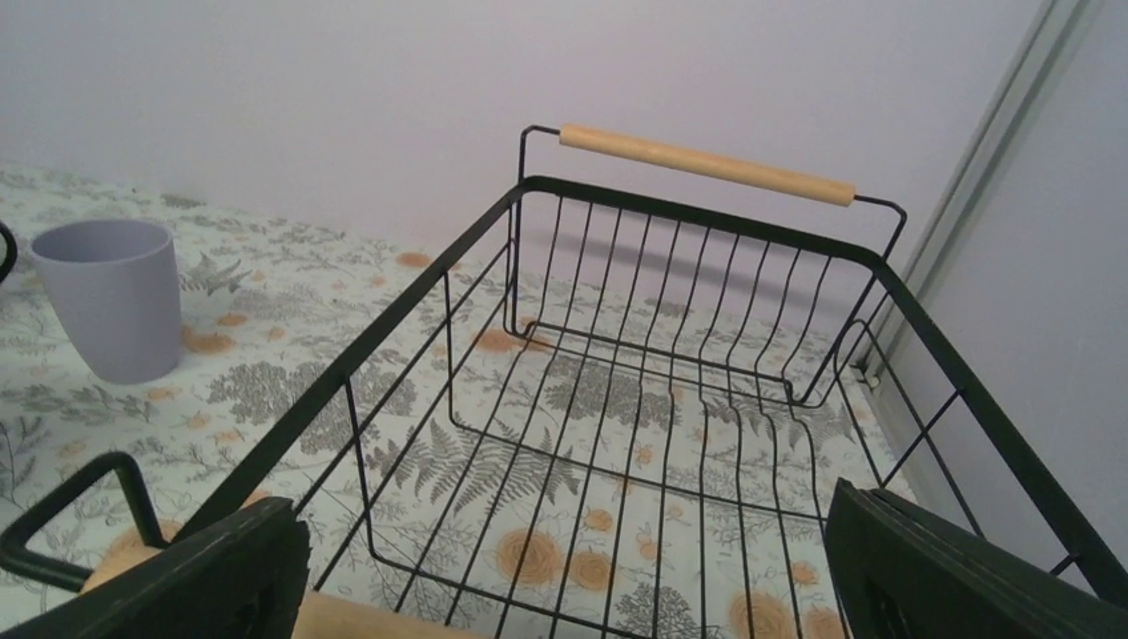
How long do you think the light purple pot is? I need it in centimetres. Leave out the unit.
11.9

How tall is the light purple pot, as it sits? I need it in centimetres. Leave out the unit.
10.7

